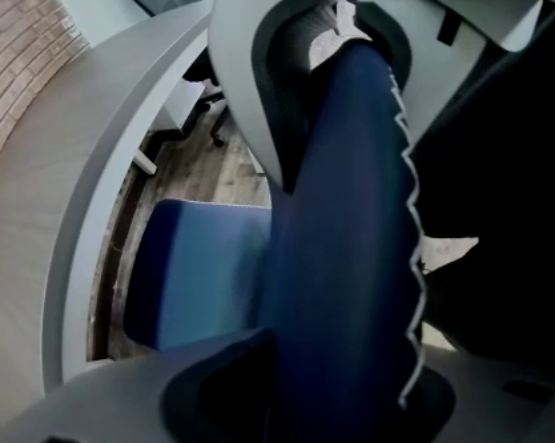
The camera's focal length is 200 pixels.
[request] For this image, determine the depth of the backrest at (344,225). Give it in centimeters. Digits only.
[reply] 5.8
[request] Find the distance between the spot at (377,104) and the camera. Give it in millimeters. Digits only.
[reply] 56
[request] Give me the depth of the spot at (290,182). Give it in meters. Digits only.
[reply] 0.106
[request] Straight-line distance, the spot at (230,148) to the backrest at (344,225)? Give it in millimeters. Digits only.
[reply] 1155
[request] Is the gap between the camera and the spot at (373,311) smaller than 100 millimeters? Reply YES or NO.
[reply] YES.
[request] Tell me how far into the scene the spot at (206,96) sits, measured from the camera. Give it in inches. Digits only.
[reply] 47.1
